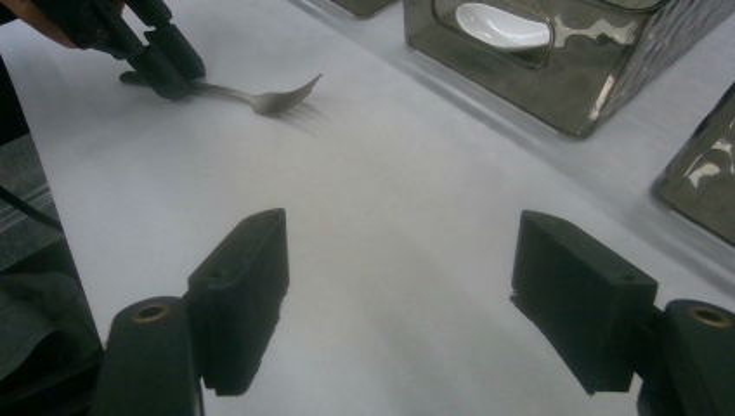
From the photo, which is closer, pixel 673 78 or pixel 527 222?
pixel 527 222

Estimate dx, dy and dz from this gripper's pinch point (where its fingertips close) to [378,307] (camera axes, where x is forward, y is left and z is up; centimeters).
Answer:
(6.4, 0.3, -4.0)

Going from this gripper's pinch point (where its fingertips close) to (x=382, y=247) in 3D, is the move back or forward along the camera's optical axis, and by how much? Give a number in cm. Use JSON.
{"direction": "forward", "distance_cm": 8.1}

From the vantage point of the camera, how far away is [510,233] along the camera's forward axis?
0.19 metres

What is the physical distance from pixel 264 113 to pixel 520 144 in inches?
6.63

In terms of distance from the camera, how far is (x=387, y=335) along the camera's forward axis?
0.555 ft

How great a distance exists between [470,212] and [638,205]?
0.274ft

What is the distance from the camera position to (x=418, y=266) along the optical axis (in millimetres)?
186

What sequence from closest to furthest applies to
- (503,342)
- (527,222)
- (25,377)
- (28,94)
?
(527,222)
(503,342)
(25,377)
(28,94)

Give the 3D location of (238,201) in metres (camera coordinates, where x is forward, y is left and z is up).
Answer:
(0.221, 0.075, 0.004)

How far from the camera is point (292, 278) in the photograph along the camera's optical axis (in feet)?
0.62

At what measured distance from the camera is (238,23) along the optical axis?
0.33 m

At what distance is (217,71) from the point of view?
29.4cm

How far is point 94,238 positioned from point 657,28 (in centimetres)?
31.2

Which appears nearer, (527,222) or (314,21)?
(527,222)

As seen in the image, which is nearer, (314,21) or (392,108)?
(392,108)

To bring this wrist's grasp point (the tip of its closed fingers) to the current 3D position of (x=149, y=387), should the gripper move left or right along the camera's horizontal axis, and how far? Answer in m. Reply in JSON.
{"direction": "left", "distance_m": 0.037}

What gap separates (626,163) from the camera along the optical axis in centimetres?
20.3

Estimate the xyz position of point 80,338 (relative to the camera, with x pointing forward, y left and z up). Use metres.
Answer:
(0.246, 0.188, -0.086)

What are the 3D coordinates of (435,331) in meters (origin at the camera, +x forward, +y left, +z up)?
(0.167, -0.031, -0.055)

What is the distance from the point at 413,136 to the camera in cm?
23.3

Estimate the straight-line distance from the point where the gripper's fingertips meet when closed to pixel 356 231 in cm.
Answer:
9.0

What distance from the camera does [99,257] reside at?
211mm

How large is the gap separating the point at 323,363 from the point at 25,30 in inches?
17.45

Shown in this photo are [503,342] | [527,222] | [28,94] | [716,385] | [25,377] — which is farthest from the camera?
[28,94]

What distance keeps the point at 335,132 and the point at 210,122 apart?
9.2 cm
